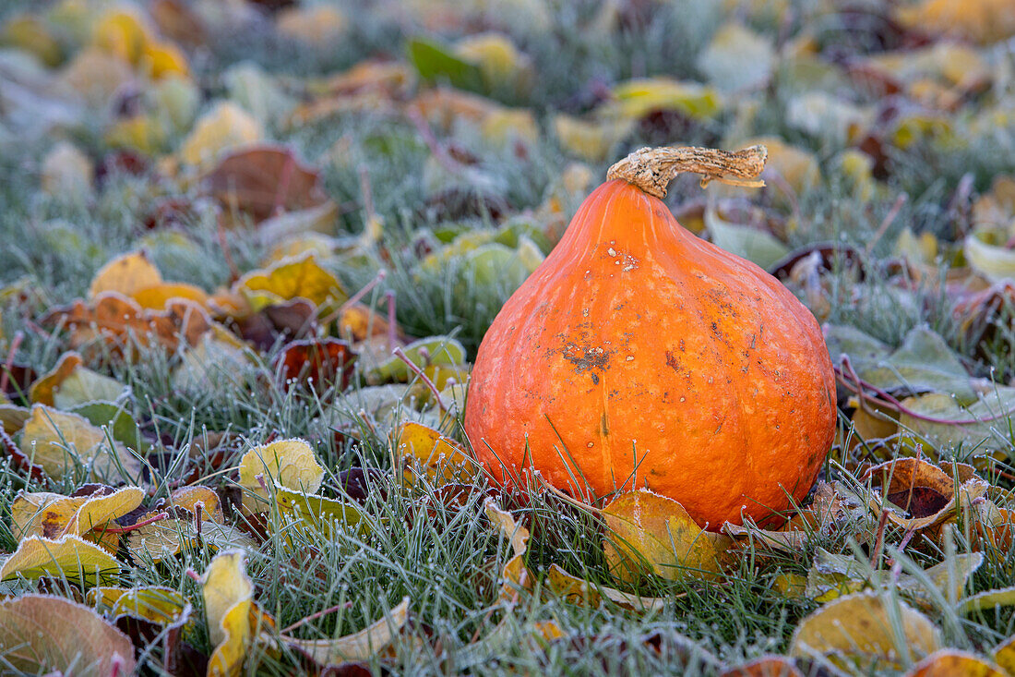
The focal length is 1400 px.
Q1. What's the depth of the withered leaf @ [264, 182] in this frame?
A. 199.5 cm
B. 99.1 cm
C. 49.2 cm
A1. B. 99.1 cm

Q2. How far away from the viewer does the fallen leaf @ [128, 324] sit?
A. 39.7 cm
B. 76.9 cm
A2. B. 76.9 cm

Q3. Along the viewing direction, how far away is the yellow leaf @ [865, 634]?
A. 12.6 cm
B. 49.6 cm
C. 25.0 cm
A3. B. 49.6 cm

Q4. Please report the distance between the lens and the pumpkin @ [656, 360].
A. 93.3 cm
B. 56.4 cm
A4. B. 56.4 cm

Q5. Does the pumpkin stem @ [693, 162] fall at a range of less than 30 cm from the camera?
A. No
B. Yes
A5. A. No

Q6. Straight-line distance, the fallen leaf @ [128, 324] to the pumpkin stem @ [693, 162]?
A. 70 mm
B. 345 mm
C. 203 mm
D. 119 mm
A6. B. 345 mm

